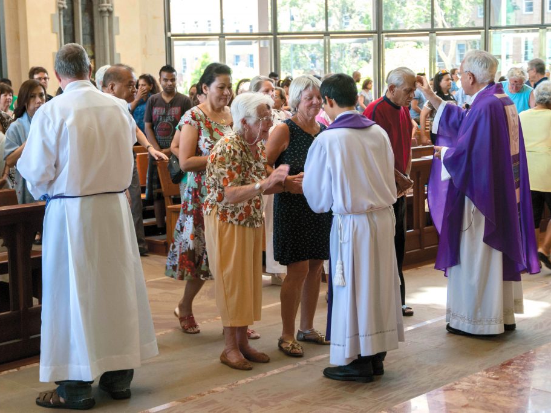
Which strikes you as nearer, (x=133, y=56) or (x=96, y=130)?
(x=96, y=130)

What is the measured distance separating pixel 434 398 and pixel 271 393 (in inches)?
31.9

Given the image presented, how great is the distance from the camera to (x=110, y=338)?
12.3ft

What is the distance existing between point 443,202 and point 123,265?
2528 mm

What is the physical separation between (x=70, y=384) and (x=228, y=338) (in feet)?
3.18

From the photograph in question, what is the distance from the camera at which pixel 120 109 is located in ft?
12.5

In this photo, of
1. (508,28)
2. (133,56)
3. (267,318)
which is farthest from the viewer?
(508,28)

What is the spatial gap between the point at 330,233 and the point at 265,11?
51.0ft

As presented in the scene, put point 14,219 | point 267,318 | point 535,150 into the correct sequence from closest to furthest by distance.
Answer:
point 14,219
point 267,318
point 535,150

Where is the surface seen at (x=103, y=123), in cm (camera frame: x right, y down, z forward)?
(-82, -40, 370)

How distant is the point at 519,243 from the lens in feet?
16.1

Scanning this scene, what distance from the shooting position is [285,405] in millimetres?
3741

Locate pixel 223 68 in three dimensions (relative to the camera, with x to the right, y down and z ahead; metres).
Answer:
(-0.32, -0.85, 4.80)

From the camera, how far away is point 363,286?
12.9ft

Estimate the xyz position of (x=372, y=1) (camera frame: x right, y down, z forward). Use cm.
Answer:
(239, -503, 1918)

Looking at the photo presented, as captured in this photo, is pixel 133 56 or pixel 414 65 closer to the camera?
pixel 133 56

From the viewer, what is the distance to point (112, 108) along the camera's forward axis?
3.77 metres

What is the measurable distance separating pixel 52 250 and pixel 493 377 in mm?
2272

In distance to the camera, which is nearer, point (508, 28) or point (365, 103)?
point (365, 103)

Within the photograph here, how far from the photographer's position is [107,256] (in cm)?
376

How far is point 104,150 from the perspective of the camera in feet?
12.1

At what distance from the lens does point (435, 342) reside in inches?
190

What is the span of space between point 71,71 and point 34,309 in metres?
1.65
